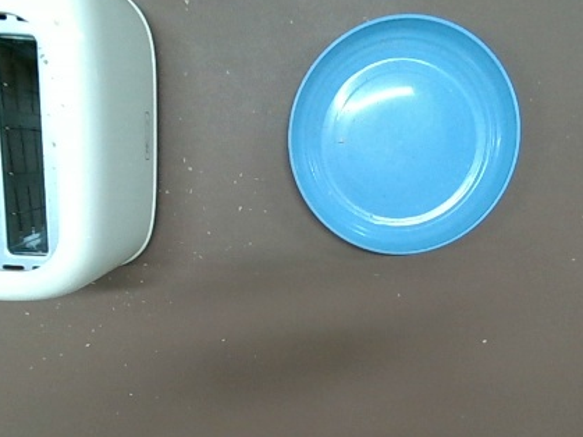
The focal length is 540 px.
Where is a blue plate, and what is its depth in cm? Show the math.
Location: (402, 142)
Edge pixels: (319, 219), (488, 50)
Apparent size = √((488 - 319)² + (219 - 50)²) = 239 px
Physical size ≈ 19.8 cm
Distance = focal length · physical size / apparent size = 540 · 19.8 / 239 = 44.7 cm
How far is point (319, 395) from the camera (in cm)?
54.1
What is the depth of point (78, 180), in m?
0.33
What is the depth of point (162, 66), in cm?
46.3
